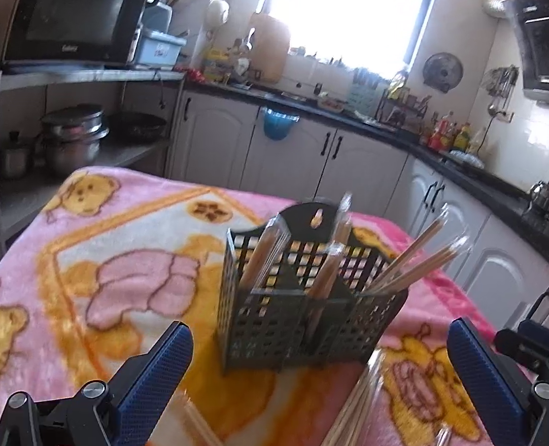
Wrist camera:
Question: Tell me how far it is between the surface at (245, 355) and the surface at (501, 76).
Answer: Approximately 225.2 centimeters.

Question: whats closer to the camera the surface at (245, 355) or the surface at (204, 156)
Answer: It looks like the surface at (245, 355) is nearer.

Question: What is the Euclidean distance between the surface at (204, 156) and the surface at (363, 368)?
Answer: Around 150.7 centimeters.

